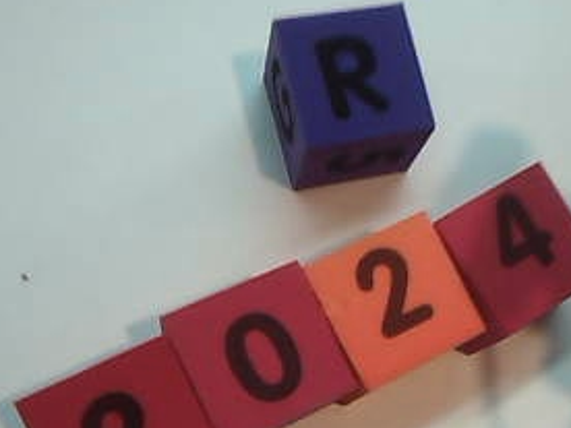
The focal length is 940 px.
is the spot at <21, 327> closer than 9 in to the camera
(yes/no)
no
Tell me if the spot at <238, 393> is beyond 20 in from the camera. (yes/no)
no
What's the camera depth reading for the spot at <261, 116>?
15.8 in
nearer the camera? the spot at <385, 191> or the spot at <394, 245>
the spot at <394, 245>
What's the range from the camera to the spot at <143, 58>?
15.8 in
Could you estimate how far the spot at <156, 426> is from the camera?
12.4 in
